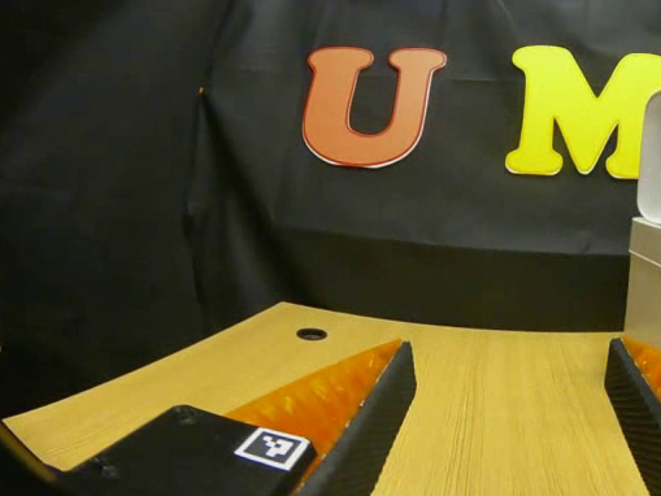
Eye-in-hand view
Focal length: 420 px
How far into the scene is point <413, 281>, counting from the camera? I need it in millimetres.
The range from the camera to point <413, 281> is 774 mm.

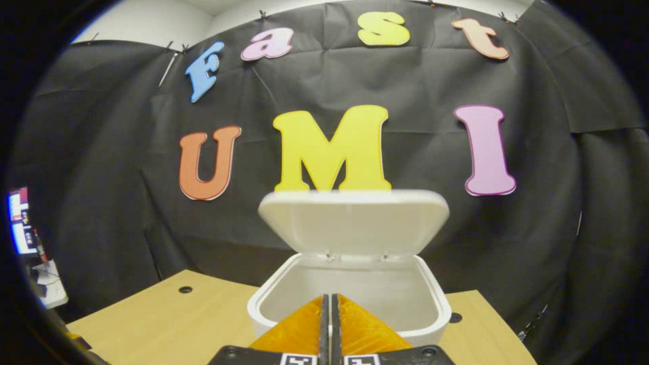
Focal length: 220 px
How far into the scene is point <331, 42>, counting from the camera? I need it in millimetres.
The range from the camera to point <331, 42> is 648 mm.

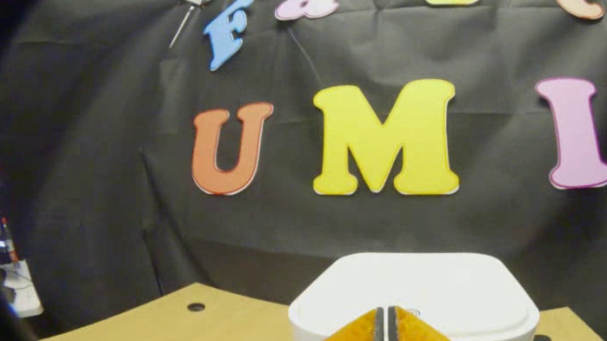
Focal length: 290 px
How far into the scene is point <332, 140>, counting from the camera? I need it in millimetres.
The range from the camera to point <332, 140> is 686 mm.

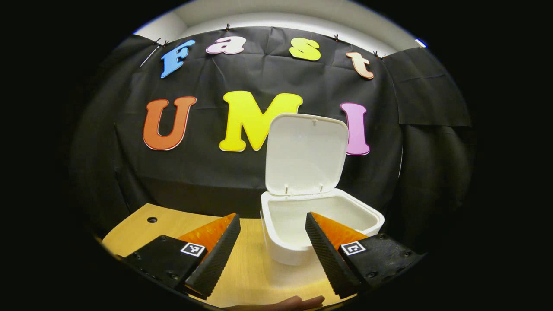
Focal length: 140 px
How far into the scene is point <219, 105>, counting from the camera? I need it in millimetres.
The range from the camera to point <219, 105> is 514 mm.

